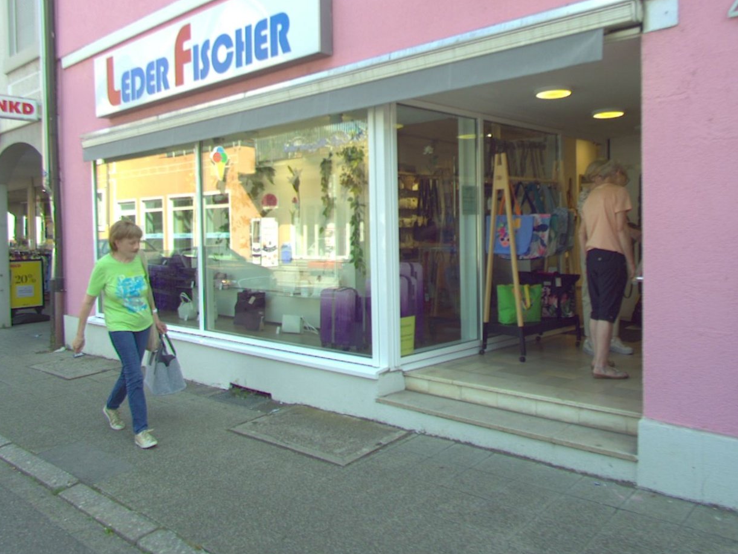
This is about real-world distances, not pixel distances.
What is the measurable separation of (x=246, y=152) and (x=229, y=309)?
190 cm

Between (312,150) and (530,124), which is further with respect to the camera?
(312,150)

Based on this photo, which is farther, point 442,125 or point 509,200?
point 442,125

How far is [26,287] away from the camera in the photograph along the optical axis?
37.7ft

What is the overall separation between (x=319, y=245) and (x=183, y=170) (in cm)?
345

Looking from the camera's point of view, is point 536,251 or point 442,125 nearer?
point 536,251

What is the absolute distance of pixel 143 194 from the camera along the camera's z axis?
8402mm

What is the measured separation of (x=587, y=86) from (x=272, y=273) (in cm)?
392

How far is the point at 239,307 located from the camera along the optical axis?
7159mm

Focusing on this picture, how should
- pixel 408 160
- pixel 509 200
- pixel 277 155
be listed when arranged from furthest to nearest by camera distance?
pixel 277 155 → pixel 509 200 → pixel 408 160

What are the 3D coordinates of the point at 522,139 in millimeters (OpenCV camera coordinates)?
(1852, -1619, 7171)

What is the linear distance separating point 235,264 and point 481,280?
10.4 feet

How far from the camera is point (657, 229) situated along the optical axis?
3264 mm

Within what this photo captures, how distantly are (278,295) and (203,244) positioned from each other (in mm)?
1500

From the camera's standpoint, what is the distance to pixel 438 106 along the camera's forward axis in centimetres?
501

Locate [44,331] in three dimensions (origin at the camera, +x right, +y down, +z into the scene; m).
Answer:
(-5.46, 0.89, 10.33)

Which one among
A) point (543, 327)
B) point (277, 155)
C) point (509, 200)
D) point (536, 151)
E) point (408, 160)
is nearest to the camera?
point (408, 160)

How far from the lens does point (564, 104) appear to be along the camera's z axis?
5214 mm

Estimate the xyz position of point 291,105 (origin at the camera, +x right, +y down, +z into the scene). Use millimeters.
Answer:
(-659, -1418, 5063)

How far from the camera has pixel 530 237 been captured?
511 centimetres

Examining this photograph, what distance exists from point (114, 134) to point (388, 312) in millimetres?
4507

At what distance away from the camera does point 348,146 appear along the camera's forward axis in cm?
601

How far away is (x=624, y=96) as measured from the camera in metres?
4.92
